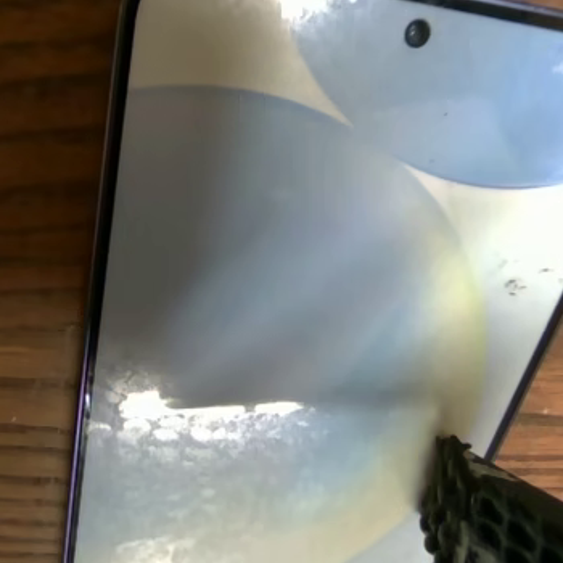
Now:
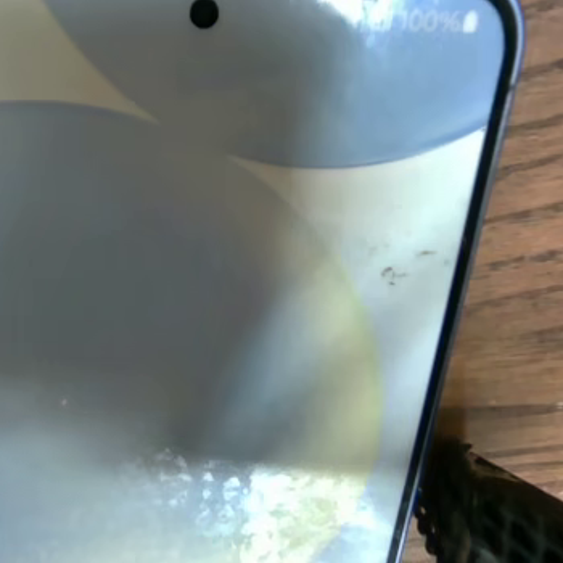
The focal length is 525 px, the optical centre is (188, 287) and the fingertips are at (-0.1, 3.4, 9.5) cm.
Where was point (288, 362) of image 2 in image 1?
[410, 355]
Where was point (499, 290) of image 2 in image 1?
out of view
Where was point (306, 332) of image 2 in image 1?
[432, 329]
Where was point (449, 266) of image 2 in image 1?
[561, 284]
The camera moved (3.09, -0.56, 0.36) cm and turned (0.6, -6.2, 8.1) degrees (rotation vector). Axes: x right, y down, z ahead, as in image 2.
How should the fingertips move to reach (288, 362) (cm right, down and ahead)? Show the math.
Same point in image 1: (410, 355)
Lens distortion: small
With the camera's turn undone = (410, 355) rotated by (-0.6, 6.2, -8.1) degrees = (489, 327)
Disparity in x = 489 - 288 = 201 px
Pixels from centre = 489 - 188 = 301 px
Depth = (focal length * move right - pixels from centre * move ahead) / disparity = (525 * 3.09 - 301 * 0.36) / 201 = (1622.25 - 108.36) / 201 = 1513.89 / 201 = 7.5 cm
Right of the camera = (x - centre x) * depth / focal length = (288 - 188) * 7.5 / 525 = 1.4 cm
Down from the camera = (y - centre y) * depth / focal length = (362 - 287) * 7.5 / 525 = 1.1 cm
Offset = (right, down, depth) - fingertips = (1.4, 1.1, 7.5) - (-0.1, 3.4, 9.5) = (1.5, -2.3, -2.0) cm
Between the fingers? no
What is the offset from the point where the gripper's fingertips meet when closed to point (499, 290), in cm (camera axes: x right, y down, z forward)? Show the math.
Same point in image 1: out of view, so can't triangulate
Depth by eye: about 8.2 cm
Right of the camera = (x - centre x) * depth / focal length = (499 - 188) * 8.2 / 525 = 4.9 cm
Down from the camera = (y - centre y) * depth / focal length = (290 - 287) * 8.2 / 525 = 0.0 cm
Offset = (right, down, depth) - fingertips = (4.9, 0.0, 8.2) - (-0.1, 3.4, 9.5) = (5.0, -3.4, -1.3) cm
Between the fingers? no
